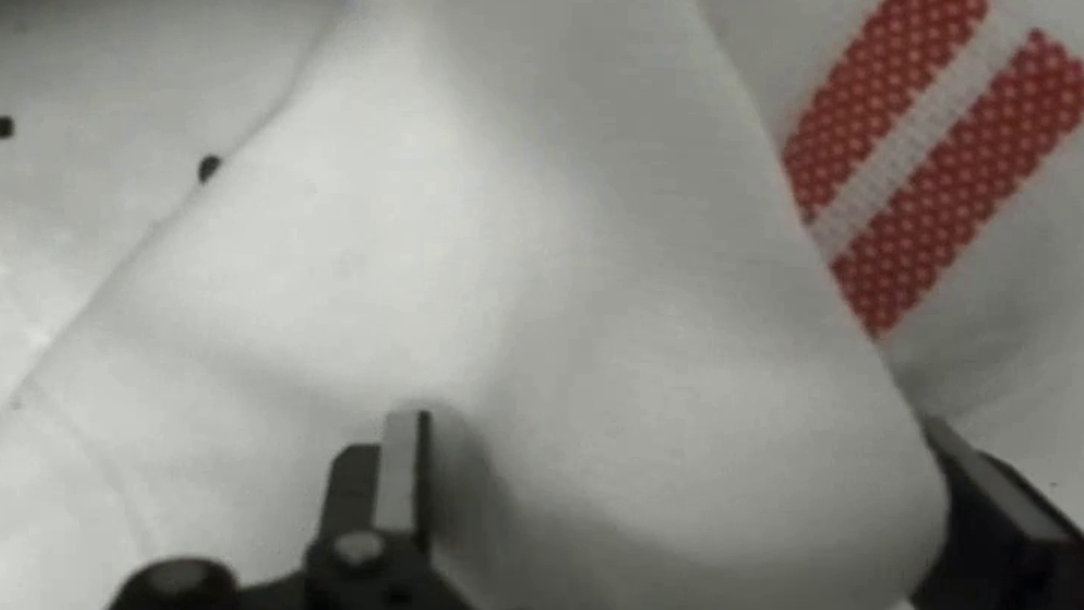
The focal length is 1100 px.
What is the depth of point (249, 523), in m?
0.169
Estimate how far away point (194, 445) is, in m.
0.167
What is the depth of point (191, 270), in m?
0.163
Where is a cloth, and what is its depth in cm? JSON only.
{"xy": [691, 188], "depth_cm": 12.5}
